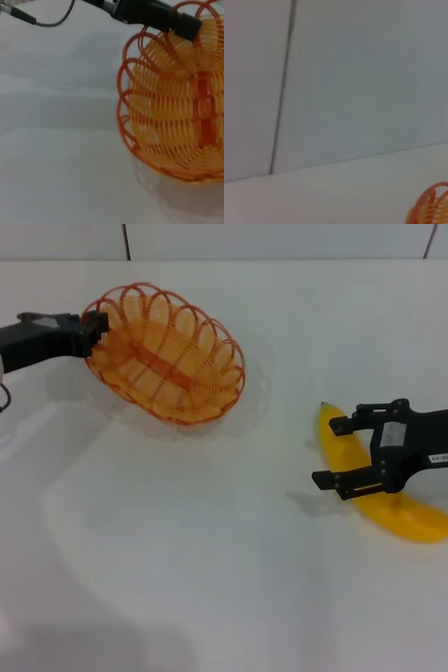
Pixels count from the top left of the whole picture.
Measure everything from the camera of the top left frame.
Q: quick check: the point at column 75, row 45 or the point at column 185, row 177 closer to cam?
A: point at column 185, row 177
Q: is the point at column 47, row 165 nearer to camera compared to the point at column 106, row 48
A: yes
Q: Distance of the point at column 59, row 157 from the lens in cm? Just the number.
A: 38.7
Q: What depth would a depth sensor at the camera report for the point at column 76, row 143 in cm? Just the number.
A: 40.1
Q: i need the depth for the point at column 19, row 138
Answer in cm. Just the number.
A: 41.5
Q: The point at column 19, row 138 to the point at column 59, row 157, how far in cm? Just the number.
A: 5.3
